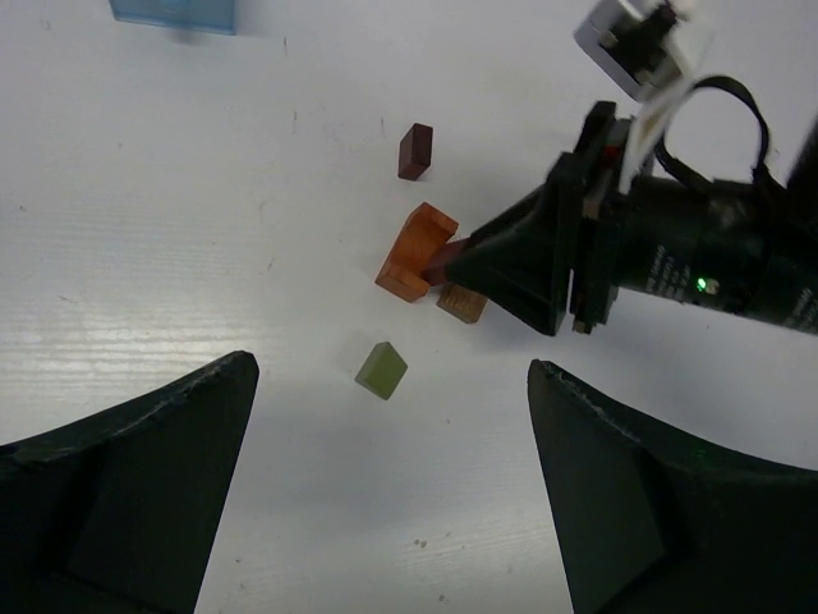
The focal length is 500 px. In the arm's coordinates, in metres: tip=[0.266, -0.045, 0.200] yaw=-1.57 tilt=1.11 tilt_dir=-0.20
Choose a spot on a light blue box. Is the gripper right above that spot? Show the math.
Light blue box: pixel (206, 18)
Where the gripper would land: (294, 388)
Error right in the picture ~ -0.071 m
Error up in the picture ~ 0.235 m
Picture right, in the arm's axes = (cos(yaw), sin(yaw)) = (cos(-1.57), sin(-1.57)) = (0.001, -1.000)
Picture up, in the arm's axes = (-sin(yaw), cos(yaw)) = (1.000, 0.001)
Move = error right * picture right + error up * picture up = -0.071 * (0.001, -1.000) + 0.235 * (1.000, 0.001) = (0.235, 0.071) m
Goal = tip + move = (0.266, -0.045) + (0.235, 0.071) = (0.501, 0.026) m
Distance to move = sqrt(0.235**2 + 0.071**2) = 0.245 m
Lined up (within 0.02 m)? 0.245 >= 0.02, so no
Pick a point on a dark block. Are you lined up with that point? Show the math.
Dark block: pixel (416, 146)
Where the gripper would land: (294, 388)
Error right in the picture ~ 0.070 m
Error up in the picture ~ 0.165 m
Picture right, in the arm's axes = (cos(yaw), sin(yaw)) = (cos(-1.57), sin(-1.57)) = (0.001, -1.000)
Picture up, in the arm's axes = (-sin(yaw), cos(yaw)) = (1.000, 0.001)
Move = error right * picture right + error up * picture up = 0.070 * (0.001, -1.000) + 0.165 * (1.000, 0.001) = (0.165, -0.070) m
Goal = tip + move = (0.266, -0.045) + (0.165, -0.070) = (0.431, -0.115) m
Distance to move = sqrt(0.165**2 + (-0.070)**2) = 0.179 m
Lined up (within 0.02 m)? 0.179 >= 0.02, so no
